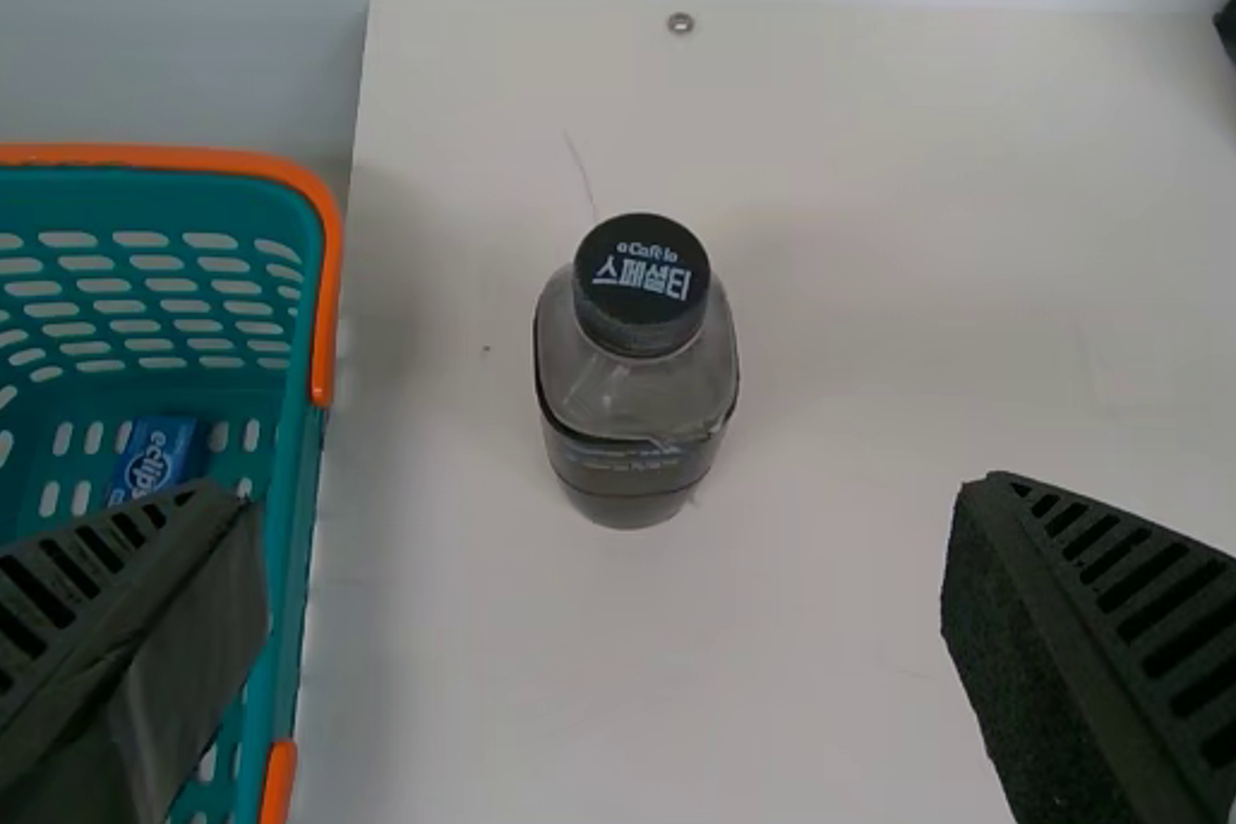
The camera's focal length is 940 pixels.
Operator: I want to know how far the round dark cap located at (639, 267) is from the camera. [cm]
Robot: Close to 26.4 centimeters.
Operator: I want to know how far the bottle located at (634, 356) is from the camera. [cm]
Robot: Close to 27.0 centimeters.
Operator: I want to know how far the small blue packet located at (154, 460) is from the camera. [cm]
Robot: Close to 52.0 centimeters.
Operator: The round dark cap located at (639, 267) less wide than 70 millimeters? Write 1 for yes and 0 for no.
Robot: 1
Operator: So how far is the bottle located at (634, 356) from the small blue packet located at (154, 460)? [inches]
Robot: It comes to 14.8 inches.
